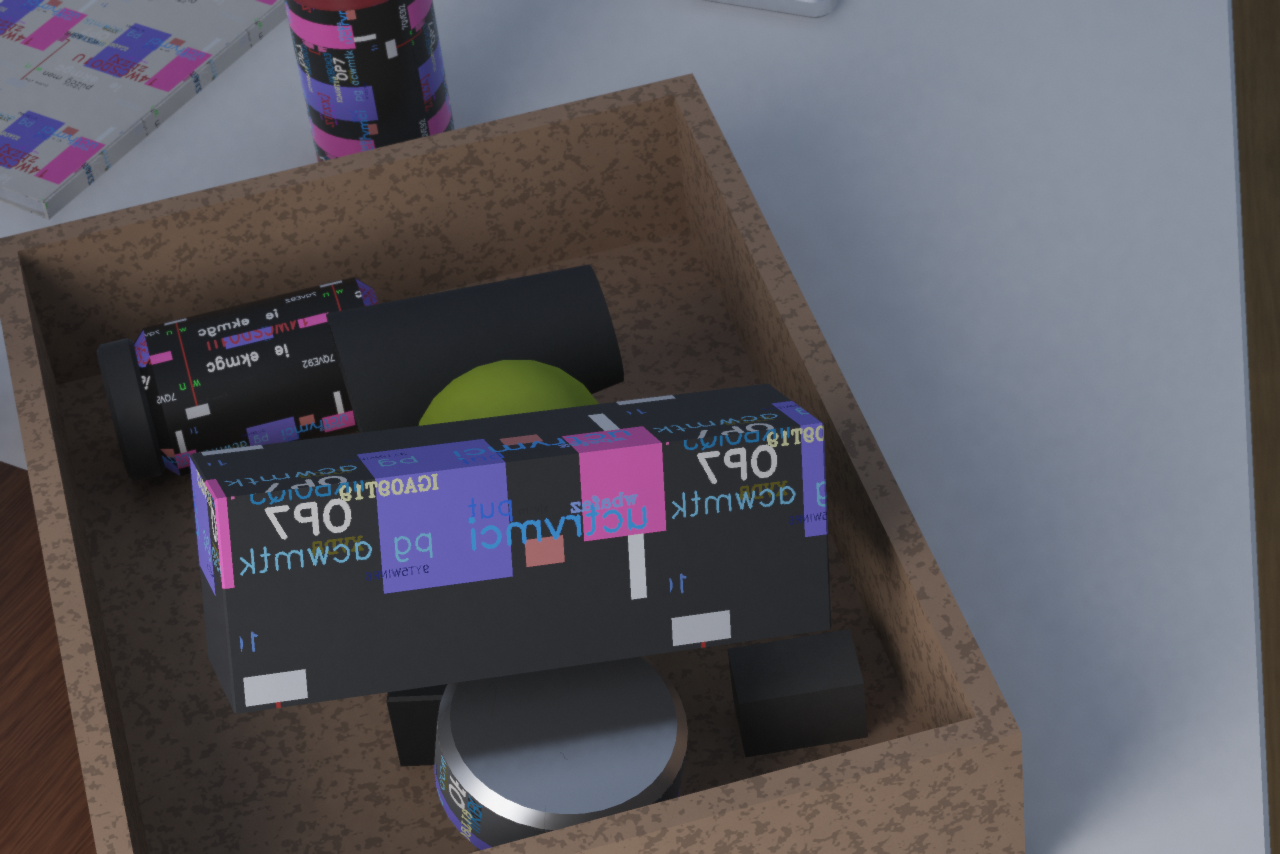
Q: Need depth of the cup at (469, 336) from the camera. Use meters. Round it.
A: Roughly 1.19 meters.
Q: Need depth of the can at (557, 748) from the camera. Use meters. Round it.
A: Roughly 1.07 meters.
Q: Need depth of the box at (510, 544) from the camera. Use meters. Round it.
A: Roughly 1.04 meters.
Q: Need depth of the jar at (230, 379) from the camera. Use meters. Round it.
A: Roughly 1.25 meters.
